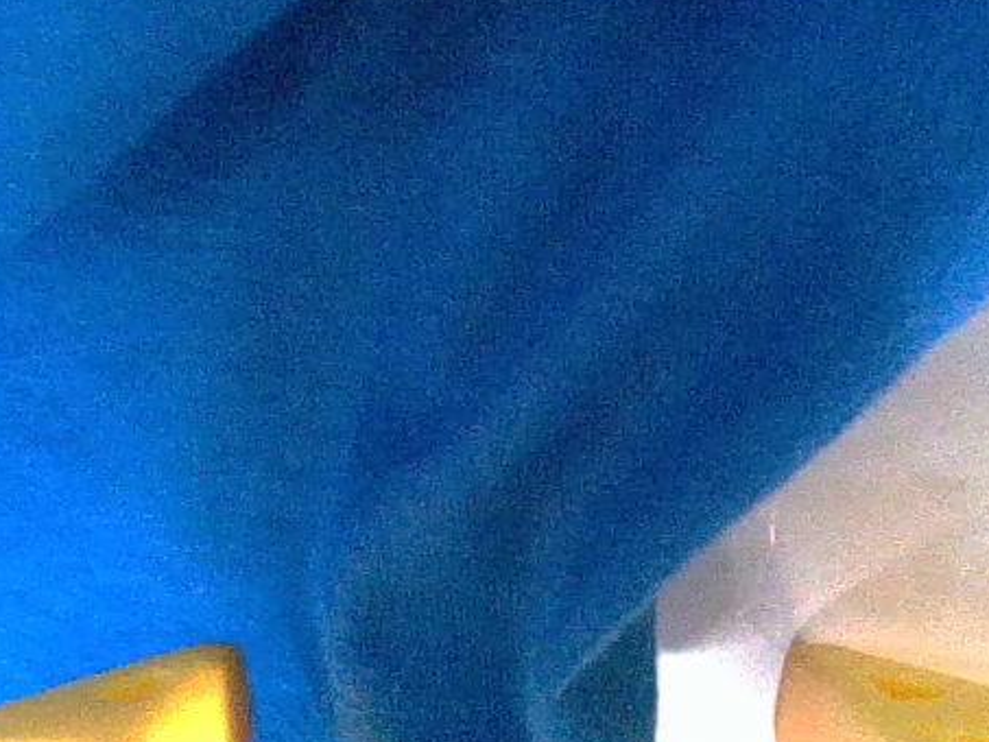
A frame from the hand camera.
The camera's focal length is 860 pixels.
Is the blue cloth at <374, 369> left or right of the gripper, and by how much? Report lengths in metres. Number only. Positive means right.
-0.016
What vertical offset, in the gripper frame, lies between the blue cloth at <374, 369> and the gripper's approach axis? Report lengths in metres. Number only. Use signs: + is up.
0.030
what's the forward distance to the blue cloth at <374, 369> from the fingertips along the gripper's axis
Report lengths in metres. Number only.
0.017
